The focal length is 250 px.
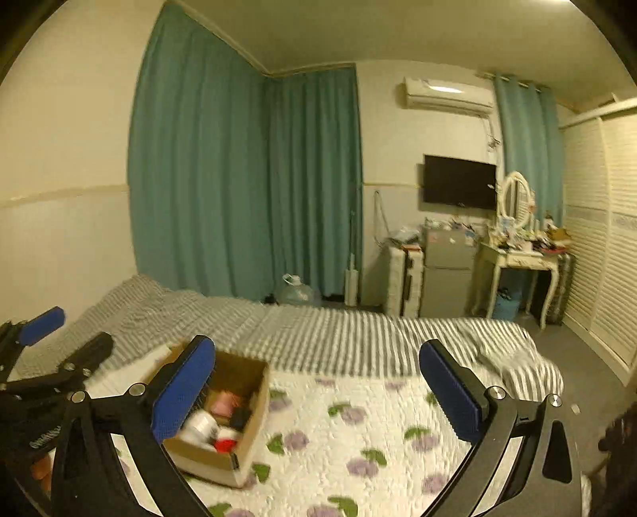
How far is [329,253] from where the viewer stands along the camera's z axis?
238.1 cm

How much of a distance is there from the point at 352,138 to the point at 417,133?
616 mm

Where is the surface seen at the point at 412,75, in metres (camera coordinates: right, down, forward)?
(0.905, -1.844, 1.710)

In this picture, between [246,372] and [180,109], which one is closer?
[246,372]

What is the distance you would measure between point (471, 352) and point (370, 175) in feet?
6.32

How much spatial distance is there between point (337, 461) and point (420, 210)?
210.1 centimetres

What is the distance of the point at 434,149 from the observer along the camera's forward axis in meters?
1.86

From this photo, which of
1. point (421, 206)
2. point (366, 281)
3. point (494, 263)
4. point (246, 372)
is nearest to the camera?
point (246, 372)

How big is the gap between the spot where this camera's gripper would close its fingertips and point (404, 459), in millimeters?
338

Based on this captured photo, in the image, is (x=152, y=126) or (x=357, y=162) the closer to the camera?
(x=152, y=126)

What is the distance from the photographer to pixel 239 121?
1.70 meters

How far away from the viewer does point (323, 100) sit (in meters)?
2.01

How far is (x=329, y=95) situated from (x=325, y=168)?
78.3 cm

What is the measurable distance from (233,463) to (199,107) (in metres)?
1.77

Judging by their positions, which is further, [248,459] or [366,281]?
[366,281]

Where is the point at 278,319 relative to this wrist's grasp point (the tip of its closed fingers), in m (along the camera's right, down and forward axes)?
(-0.113, 0.112, 0.537)

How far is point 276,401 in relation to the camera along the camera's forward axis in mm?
421

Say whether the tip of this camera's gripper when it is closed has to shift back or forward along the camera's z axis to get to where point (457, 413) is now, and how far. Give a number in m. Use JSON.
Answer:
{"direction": "back", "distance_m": 0.064}

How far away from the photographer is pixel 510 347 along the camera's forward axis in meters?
0.46

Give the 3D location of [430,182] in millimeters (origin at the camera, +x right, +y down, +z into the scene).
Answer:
(973, -727, 1891)

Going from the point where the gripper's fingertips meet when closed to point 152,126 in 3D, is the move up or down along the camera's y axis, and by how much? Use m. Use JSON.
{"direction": "up", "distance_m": 0.767}

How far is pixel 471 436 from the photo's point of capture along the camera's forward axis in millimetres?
53

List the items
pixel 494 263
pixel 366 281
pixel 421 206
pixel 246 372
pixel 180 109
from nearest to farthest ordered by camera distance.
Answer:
1. pixel 246 372
2. pixel 180 109
3. pixel 494 263
4. pixel 421 206
5. pixel 366 281

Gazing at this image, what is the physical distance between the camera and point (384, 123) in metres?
1.94

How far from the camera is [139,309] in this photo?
0.68 m

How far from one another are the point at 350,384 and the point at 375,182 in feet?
6.51

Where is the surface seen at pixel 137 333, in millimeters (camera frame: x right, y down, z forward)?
(-476, 176, 500)
